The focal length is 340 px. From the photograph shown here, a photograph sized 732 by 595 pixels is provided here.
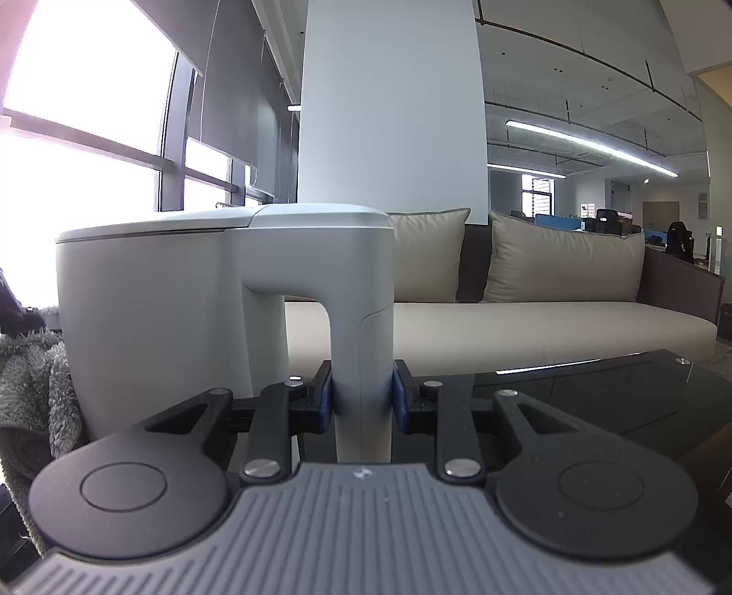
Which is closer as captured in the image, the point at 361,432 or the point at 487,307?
the point at 361,432

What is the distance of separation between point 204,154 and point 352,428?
3323 millimetres

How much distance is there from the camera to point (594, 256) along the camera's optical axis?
50.79 inches

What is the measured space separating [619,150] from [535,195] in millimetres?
2276

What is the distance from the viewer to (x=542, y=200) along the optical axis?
585.1cm

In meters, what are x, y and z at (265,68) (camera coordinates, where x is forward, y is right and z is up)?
(3.760, -1.366, 3.102)

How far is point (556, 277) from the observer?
1.308 meters

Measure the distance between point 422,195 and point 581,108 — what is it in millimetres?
6122

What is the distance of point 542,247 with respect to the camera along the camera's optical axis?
1302 mm

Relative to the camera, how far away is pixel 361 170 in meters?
1.581

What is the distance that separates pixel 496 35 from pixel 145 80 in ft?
13.810

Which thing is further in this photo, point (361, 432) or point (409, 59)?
point (409, 59)

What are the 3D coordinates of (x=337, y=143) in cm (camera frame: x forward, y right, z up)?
(155.8, -13.5, 74.7)

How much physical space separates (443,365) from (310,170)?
3.975 feet

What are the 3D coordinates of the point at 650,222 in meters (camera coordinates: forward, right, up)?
(5.172, 6.033, 1.532)

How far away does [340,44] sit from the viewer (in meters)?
1.454

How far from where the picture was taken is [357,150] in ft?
5.133

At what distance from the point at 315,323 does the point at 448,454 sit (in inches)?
38.51

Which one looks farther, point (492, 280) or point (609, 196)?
point (609, 196)

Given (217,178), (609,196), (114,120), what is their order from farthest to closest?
(609,196) > (217,178) > (114,120)

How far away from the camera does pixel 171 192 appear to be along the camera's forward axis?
204.6cm

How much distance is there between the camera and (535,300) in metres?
1.357

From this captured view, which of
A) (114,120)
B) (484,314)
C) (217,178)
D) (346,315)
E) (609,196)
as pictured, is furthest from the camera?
(609,196)
